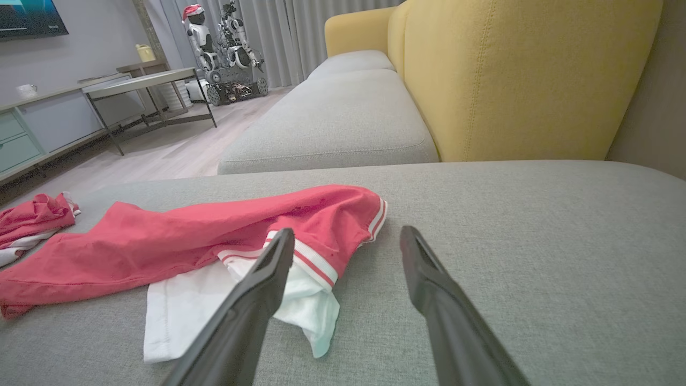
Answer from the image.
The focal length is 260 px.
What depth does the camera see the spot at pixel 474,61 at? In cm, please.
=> Close to 46.1 cm.
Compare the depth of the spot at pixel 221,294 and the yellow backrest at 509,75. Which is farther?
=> My answer is the yellow backrest at 509,75.
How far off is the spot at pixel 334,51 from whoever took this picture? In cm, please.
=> That's 262.5 cm.
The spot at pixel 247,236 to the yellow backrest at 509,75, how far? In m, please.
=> Close to 0.494 m.
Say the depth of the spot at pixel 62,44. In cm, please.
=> Around 203.8 cm.
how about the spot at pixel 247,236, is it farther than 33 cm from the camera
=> nope
